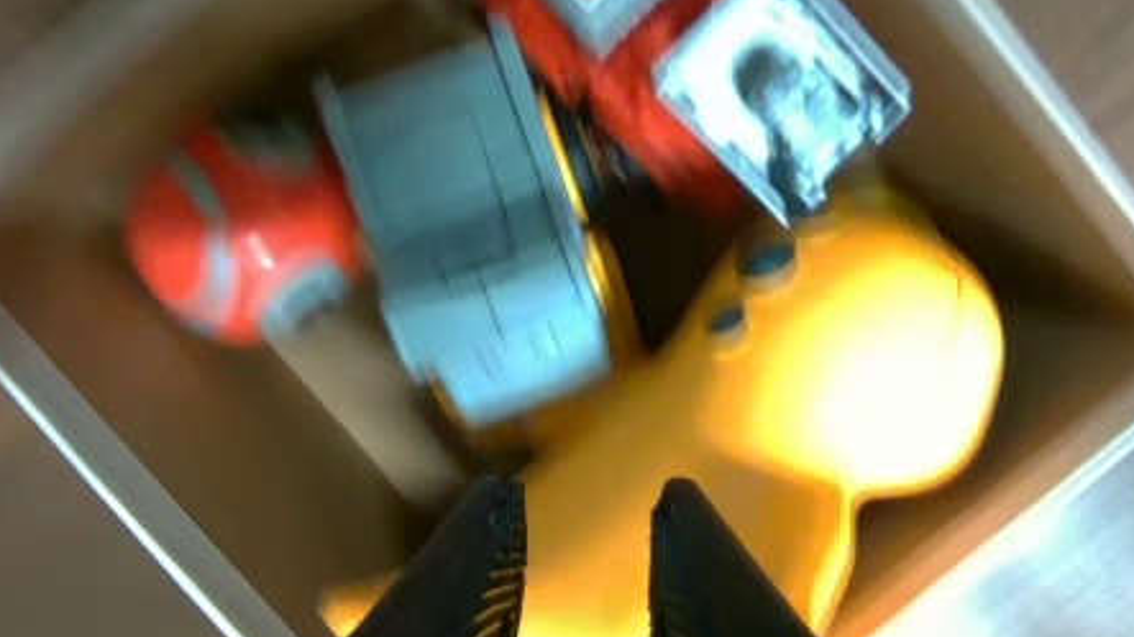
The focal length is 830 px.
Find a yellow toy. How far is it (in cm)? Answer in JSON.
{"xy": [810, 402], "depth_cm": 16.5}
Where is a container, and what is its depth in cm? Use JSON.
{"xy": [257, 487], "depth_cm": 19.1}
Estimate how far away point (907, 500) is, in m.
0.181
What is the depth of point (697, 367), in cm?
17.4
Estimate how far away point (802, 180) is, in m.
0.178
